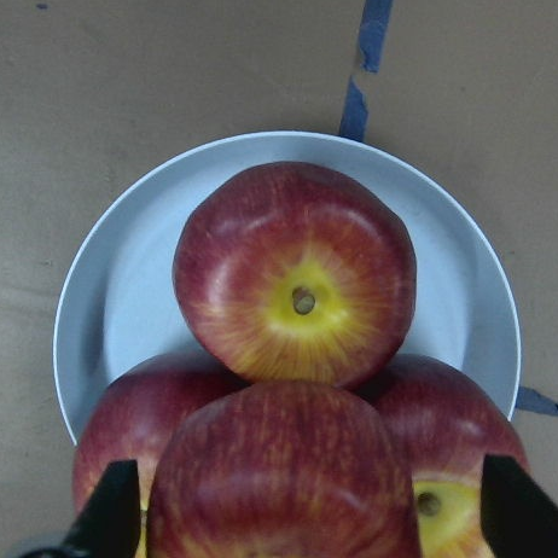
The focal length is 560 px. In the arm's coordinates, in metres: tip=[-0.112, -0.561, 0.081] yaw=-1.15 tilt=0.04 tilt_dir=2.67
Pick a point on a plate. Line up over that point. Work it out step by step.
Plate: at (120, 317)
Where the gripper would land: (301, 378)
Offset right in the image ≈ -0.075 m
Offset up in the image ≈ 0.030 m
Image right, in the arm's axes = (cos(yaw), sin(yaw)) = (cos(-1.15), sin(-1.15)) = (0.408, -0.913)
Image up, in the arm's axes = (-sin(yaw), cos(yaw)) = (0.913, 0.408)
Move = offset right · image right + offset up · image up = -0.075 · (0.408, -0.913) + 0.030 · (0.913, 0.408) = (-0.003, 0.081) m
Target = tip + move = (-0.112, -0.561) + (-0.003, 0.081) = (-0.115, -0.480) m
Distance to move = √((-0.003)² + 0.081²) = 0.081 m
Lined up already (within 0.02 m)? 0.081 ≥ 0.02, so no
